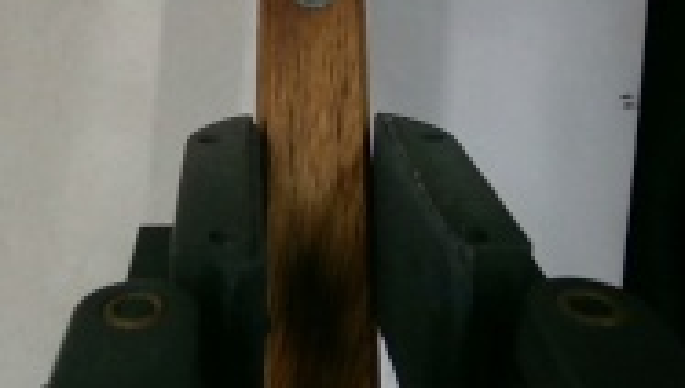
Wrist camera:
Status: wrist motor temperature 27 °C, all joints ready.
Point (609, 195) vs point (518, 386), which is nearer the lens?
Point (518, 386) is in front.

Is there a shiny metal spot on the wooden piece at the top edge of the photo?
Yes, a shiny metal spot is partly visible on the wood at the top edge.

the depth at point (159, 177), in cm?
Roughly 15.4 cm.

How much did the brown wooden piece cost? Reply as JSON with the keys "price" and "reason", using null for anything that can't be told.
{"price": null, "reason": "The photo does not show what the wooden piece cost."}

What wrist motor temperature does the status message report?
The status message reports a wrist motor temperature of 27 °C.

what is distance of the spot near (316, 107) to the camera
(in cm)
Depth: 8.6 cm.

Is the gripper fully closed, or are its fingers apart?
The gripper is partly open, with its fingers apart on either side of a wooden piece.

